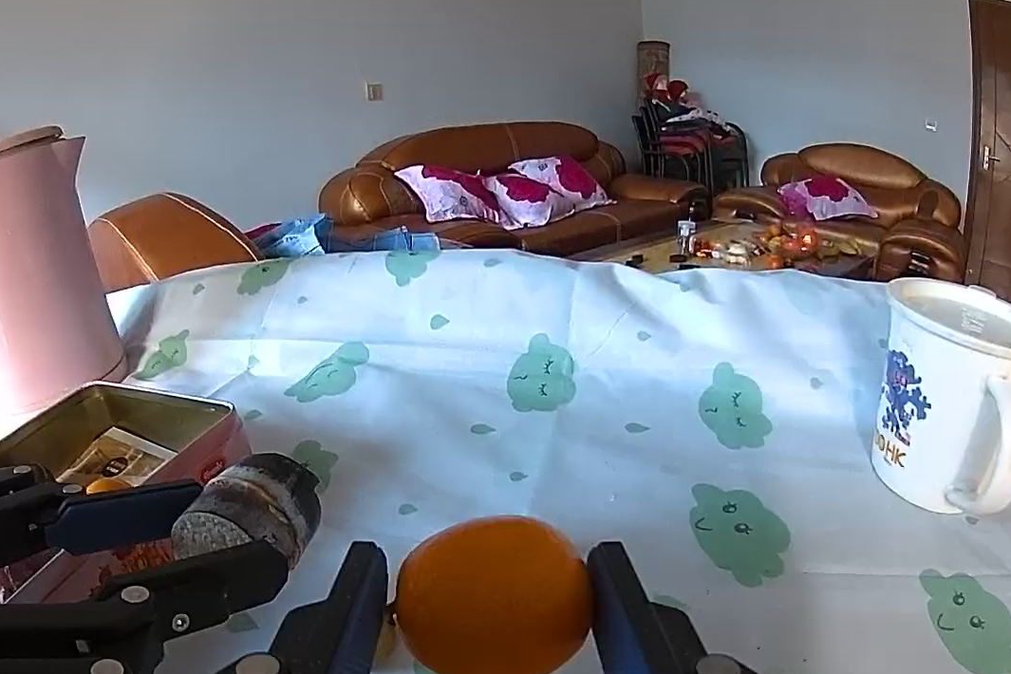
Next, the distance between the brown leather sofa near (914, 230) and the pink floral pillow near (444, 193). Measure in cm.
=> Roughly 248.3 cm in a straight line.
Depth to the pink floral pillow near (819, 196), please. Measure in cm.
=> It's about 272.9 cm away.
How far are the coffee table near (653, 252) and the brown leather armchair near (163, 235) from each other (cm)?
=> 150.0 cm or so.
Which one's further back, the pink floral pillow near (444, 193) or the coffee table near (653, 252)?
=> The farther one is the pink floral pillow.
